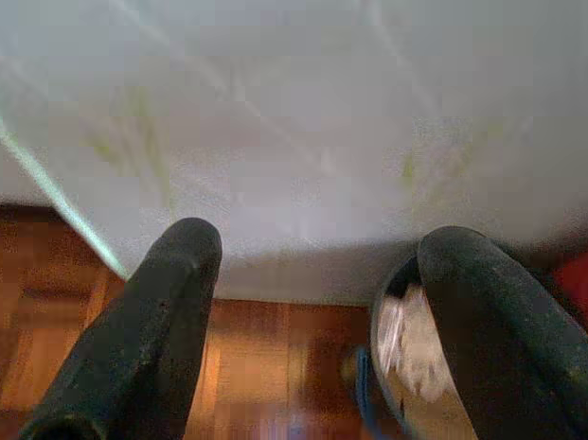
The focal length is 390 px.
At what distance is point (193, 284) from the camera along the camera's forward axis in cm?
7.4

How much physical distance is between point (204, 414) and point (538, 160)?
1.958 ft

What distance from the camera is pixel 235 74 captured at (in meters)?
0.255

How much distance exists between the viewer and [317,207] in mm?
407

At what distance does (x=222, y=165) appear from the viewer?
1.134 ft

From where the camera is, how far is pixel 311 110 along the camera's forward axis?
0.925 feet

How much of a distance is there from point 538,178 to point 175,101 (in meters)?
0.325

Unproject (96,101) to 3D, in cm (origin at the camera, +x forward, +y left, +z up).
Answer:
(28.4, 14.6, 8.7)

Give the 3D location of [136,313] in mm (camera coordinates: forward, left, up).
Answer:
(63, 26, -15)

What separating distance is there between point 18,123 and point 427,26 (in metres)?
0.313

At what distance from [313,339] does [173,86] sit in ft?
1.809

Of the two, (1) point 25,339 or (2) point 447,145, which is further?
(1) point 25,339

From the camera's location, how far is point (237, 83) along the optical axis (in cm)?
26.3

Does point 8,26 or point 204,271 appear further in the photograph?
point 8,26

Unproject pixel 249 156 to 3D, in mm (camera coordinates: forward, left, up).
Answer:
(333, 38, 55)

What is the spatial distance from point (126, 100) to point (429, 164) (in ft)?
0.822

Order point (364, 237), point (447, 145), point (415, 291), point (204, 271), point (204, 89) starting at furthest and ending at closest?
point (415, 291), point (364, 237), point (447, 145), point (204, 89), point (204, 271)

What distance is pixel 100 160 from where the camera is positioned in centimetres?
34.8

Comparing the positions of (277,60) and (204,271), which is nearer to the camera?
(204,271)

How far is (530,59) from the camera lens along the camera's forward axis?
24.1cm

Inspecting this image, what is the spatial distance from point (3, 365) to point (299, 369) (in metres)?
0.495

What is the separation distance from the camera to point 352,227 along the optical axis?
0.444 metres

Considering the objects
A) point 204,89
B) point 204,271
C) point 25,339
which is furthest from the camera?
point 25,339
